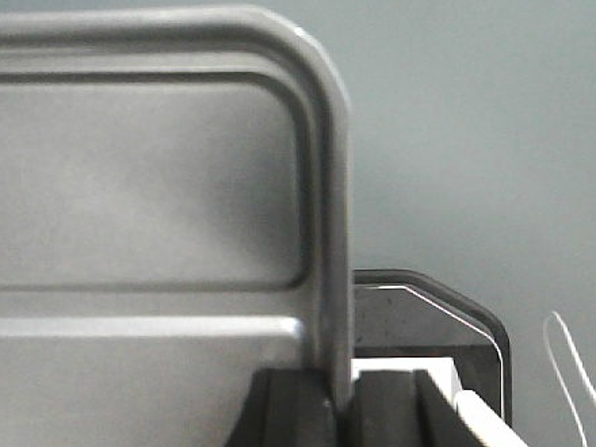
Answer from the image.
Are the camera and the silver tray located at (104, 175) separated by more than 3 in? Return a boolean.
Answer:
true
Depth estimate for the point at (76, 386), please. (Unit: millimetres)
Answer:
approximately 133 mm
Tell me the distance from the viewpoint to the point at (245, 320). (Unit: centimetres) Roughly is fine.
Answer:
approximately 13 cm
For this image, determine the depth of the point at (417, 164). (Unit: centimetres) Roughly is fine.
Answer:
approximately 89 cm
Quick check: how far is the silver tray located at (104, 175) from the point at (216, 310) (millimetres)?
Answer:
approximately 32 mm
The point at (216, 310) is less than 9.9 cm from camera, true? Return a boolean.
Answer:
false
